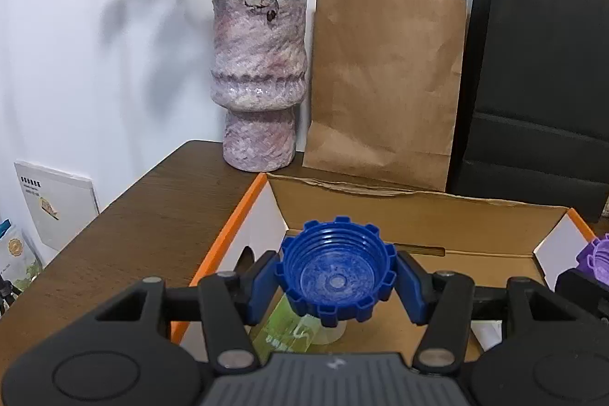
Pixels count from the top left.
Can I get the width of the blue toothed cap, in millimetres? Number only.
48
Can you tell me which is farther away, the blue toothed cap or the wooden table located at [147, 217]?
wooden table
